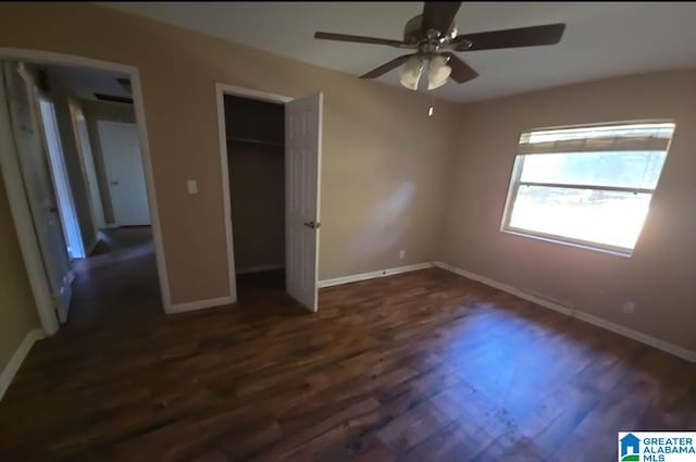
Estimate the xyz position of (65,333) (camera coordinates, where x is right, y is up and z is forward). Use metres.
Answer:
(-2.27, -0.82, 2.17)

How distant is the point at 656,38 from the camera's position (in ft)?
5.91

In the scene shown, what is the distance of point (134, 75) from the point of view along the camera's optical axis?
2021 mm

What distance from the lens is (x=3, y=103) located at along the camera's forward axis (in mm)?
1771

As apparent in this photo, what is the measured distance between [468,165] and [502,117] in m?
0.70

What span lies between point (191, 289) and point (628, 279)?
4.15 m

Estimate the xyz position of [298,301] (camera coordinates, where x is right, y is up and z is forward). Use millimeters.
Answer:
(-531, -758, 2893)

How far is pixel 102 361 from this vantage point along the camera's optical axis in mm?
1911

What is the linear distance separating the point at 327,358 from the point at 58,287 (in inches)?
89.9

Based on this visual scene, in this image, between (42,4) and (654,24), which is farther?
(654,24)

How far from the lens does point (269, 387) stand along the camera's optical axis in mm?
1772

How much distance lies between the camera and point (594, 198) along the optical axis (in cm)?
278

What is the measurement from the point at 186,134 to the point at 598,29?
302cm

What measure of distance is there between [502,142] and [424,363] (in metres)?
2.85

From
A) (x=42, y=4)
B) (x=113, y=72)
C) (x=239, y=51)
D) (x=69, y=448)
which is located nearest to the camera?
(x=42, y=4)

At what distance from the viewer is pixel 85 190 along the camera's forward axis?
4359 mm

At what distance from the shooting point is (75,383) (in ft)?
5.65

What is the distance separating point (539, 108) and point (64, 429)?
4.65m

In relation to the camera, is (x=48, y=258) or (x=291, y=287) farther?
(x=291, y=287)

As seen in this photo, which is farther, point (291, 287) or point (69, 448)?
point (291, 287)

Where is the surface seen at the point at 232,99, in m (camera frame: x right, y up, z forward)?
(-1.43, 1.62, 3.32)

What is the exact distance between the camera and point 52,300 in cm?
216

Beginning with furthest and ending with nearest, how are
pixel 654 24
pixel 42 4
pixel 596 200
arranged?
1. pixel 596 200
2. pixel 654 24
3. pixel 42 4
